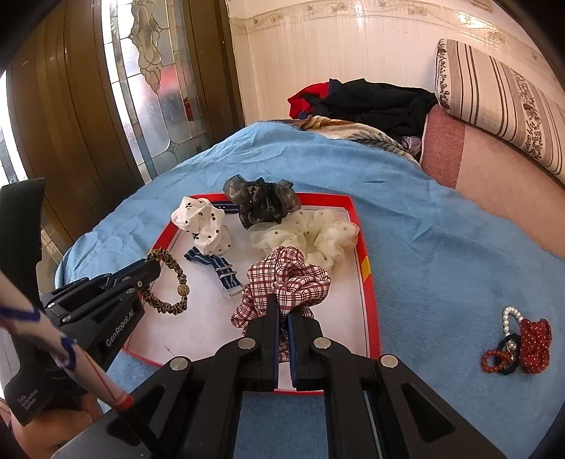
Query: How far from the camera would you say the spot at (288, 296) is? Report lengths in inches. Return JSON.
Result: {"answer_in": 4.4}
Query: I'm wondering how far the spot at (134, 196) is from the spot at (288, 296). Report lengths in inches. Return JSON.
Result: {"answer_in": 19.5}
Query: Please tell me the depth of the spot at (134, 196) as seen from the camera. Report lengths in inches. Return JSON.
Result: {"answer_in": 17.0}
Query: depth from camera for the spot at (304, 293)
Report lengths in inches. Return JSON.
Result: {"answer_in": 4.6}
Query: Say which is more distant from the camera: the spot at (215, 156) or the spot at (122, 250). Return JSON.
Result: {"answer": "spot at (215, 156)"}
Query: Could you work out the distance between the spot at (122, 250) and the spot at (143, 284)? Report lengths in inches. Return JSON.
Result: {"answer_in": 8.3}
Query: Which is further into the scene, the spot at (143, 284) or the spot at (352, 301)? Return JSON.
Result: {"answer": "spot at (352, 301)"}
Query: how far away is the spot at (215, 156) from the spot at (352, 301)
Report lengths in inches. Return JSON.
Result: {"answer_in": 19.3}
